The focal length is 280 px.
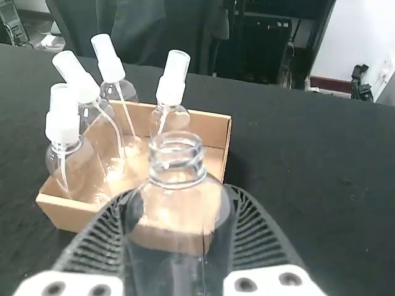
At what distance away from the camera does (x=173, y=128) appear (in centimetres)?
26.0

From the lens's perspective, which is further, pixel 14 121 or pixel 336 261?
pixel 14 121

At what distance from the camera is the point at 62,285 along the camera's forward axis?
0.07 m

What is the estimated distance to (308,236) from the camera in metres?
0.26

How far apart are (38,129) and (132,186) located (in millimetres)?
162

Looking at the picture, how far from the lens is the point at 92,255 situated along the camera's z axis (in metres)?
0.09

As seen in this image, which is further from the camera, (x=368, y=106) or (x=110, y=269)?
(x=368, y=106)

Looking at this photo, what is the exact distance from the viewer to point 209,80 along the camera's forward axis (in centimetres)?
43.4

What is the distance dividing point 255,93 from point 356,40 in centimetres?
108.4

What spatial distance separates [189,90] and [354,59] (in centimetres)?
114.8

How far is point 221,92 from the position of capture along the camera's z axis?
0.41 metres

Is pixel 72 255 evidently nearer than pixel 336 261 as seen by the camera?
Yes

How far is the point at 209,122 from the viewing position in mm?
326

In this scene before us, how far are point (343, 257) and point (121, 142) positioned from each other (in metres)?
0.25

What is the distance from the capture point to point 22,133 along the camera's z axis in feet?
1.19

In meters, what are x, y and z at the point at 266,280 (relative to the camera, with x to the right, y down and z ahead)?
(0.020, 0.036, 0.076)

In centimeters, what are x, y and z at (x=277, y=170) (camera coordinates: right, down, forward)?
(9.4, 2.6, 31.6)
